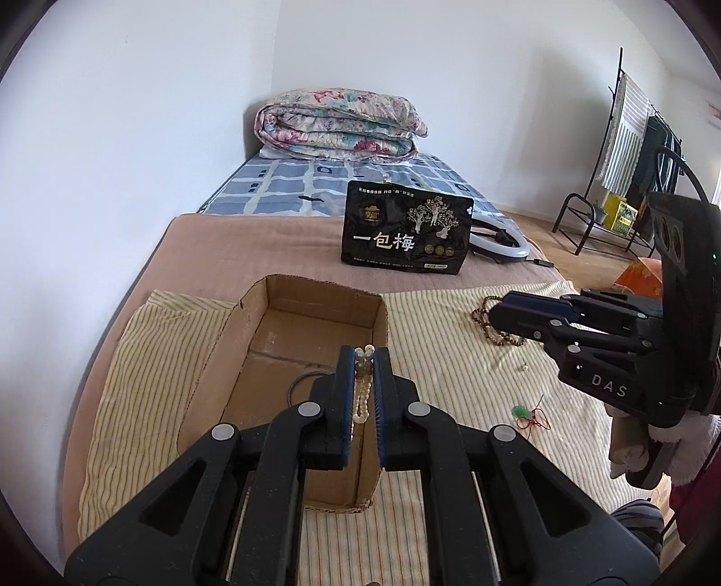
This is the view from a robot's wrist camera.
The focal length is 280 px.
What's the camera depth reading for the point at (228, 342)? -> About 27.8 cm.
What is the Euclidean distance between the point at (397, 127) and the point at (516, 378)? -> It comes to 107.3 cm.
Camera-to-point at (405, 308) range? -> Depth: 43.3 cm.
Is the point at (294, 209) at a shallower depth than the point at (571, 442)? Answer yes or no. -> no
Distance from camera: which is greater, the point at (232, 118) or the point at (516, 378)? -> The point at (232, 118), by depth.
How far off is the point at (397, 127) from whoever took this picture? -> Maybe 104.9 cm.
